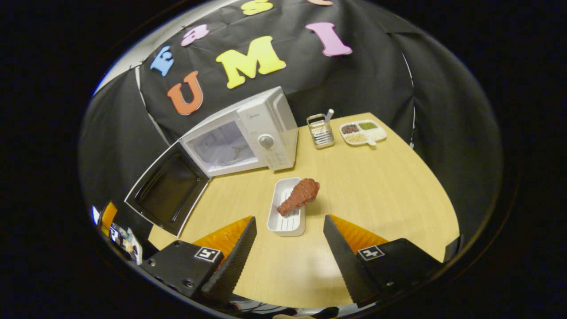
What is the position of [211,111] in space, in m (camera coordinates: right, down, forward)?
(-0.481, -0.376, 0.769)

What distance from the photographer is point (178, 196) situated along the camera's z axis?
15.76 inches

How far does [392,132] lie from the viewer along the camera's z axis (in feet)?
1.327

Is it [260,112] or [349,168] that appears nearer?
[260,112]

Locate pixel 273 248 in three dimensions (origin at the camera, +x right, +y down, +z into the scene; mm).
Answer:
(-27, 209, 250)

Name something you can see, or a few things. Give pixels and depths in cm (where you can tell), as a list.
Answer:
- wire utensil holder (320, 130)
- brown chicken drumstick (300, 195): 26.7 cm
- table (376, 186): 28.5 cm
- small white tray (287, 224): 28.7 cm
- white microwave (261, 128): 35.1 cm

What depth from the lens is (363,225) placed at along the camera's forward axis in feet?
0.744

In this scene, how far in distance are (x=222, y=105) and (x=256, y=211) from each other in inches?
29.25

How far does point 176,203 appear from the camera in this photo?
1.258 feet

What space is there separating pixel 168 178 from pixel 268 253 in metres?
0.436

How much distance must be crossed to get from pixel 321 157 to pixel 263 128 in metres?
0.210

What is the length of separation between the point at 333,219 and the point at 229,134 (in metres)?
0.685

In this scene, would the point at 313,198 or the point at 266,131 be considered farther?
the point at 266,131

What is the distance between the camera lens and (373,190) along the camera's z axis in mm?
280

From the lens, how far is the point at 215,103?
0.733m

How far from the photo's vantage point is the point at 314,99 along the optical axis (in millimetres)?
681

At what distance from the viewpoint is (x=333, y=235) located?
0.107 meters

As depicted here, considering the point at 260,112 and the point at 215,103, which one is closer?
the point at 260,112
